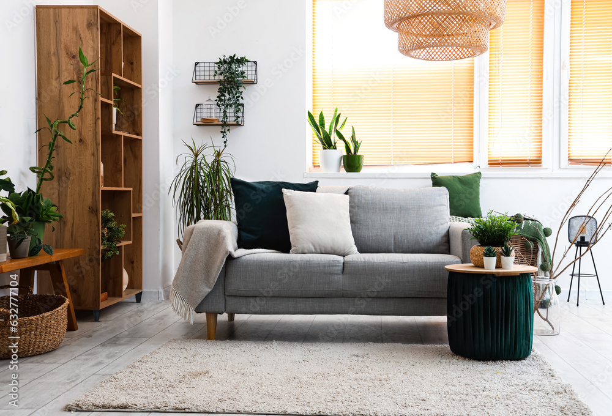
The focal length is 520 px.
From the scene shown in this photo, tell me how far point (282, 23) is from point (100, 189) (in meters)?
2.08

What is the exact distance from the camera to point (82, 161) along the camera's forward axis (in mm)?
3273

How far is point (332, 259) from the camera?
8.99 feet

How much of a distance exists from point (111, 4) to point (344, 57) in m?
1.94

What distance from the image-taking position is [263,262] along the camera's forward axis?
2752mm

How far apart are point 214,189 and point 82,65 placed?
1.28 meters

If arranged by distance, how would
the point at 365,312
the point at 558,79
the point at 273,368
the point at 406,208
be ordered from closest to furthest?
the point at 273,368 → the point at 365,312 → the point at 406,208 → the point at 558,79

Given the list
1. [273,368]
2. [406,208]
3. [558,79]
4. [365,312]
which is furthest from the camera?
[558,79]

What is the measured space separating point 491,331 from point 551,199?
7.31 ft

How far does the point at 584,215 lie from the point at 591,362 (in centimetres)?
201

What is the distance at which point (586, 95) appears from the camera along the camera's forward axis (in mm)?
4211

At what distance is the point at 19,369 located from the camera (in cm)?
228

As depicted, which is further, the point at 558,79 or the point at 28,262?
the point at 558,79

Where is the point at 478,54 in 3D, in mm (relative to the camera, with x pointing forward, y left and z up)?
(2914, -972, 865)

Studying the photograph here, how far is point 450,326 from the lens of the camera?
8.01ft

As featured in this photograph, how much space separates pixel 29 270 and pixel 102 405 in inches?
54.9

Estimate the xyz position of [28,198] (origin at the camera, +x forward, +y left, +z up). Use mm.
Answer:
(2773, 1485, 51)

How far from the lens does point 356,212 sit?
10.8 feet

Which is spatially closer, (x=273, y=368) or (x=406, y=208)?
(x=273, y=368)

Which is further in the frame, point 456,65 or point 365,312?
point 456,65

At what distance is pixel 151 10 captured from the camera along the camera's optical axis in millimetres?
4000

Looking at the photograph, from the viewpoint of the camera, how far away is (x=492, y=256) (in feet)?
7.86

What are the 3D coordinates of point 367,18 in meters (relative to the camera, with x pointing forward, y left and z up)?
(4.52, -0.54, 1.66)
